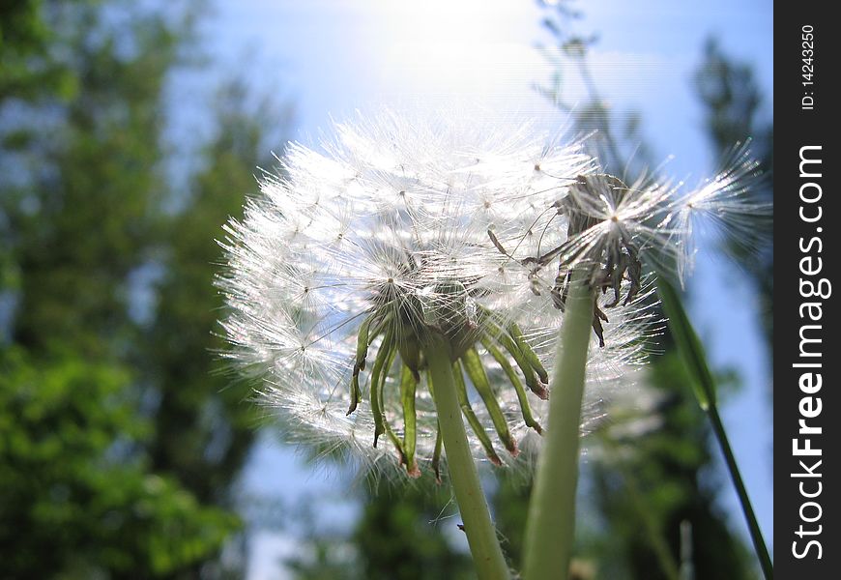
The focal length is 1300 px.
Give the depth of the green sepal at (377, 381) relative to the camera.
141 mm
